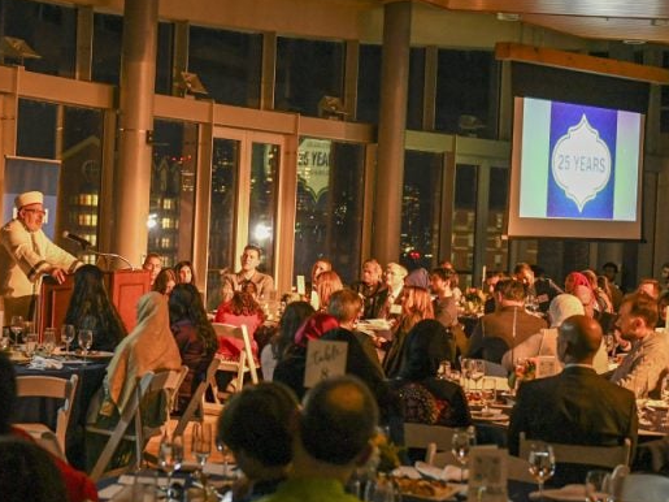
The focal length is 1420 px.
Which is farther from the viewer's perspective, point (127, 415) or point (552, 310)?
point (552, 310)

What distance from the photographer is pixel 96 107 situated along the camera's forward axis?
14915 millimetres

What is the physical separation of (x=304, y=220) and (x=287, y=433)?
567 inches

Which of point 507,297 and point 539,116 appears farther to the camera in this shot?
point 539,116

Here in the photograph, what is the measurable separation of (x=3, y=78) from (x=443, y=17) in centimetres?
700

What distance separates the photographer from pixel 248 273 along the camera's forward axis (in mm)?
14670

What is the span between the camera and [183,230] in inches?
645

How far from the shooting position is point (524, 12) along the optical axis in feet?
49.1

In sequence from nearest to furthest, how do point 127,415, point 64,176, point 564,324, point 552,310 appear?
1. point 564,324
2. point 127,415
3. point 552,310
4. point 64,176

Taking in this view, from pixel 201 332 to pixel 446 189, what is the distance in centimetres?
1038

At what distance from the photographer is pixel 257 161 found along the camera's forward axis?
56.5 ft

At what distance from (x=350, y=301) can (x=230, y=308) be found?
4.21 meters

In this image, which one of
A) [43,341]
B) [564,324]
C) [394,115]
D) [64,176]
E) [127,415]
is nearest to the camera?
[564,324]

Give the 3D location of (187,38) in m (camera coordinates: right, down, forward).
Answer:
(-1.70, -2.46, 16.35)

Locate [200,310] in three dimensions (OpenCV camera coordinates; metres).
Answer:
(-0.89, 0.40, 9.44)

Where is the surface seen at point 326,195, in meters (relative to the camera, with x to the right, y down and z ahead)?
(-0.10, -0.71, 18.19)

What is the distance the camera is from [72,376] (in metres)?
7.81

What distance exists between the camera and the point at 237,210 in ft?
55.9

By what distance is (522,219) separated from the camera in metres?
16.1

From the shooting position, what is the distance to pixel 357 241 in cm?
1848

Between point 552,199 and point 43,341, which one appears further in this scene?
point 552,199

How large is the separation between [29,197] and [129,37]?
4.44 m

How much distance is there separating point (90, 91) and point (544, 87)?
5154 mm
